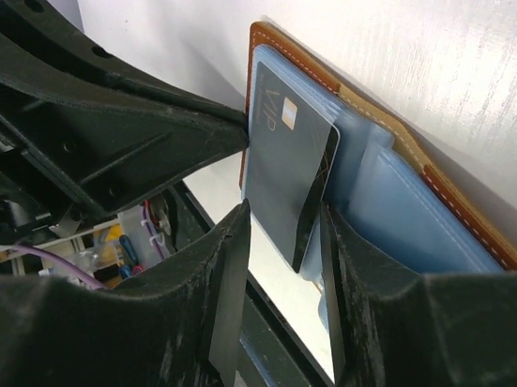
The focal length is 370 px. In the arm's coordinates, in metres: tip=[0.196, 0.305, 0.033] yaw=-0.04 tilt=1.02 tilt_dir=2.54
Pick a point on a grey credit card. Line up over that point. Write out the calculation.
Grey credit card: pixel (294, 142)
Going straight down, the gripper lands at: (297, 207)
Error right in the picture ≈ -0.001 m
Error up in the picture ≈ 0.028 m
Picture right, in the arm's axes = (cos(yaw), sin(yaw)) = (cos(-0.04), sin(-0.04)) = (0.999, -0.040)
Picture up, in the arm's axes = (-sin(yaw), cos(yaw)) = (0.040, 0.999)
Move = error right · picture right + error up · picture up = -0.001 · (0.999, -0.040) + 0.028 · (0.040, 0.999) = (0.000, 0.028) m
Target = tip + move = (0.196, 0.305) + (0.000, 0.028) = (0.196, 0.333) m
Distance to move = √(0.000² + 0.028²) = 0.028 m
Already lined up (within 0.02 m)? 0.028 ≥ 0.02, so no
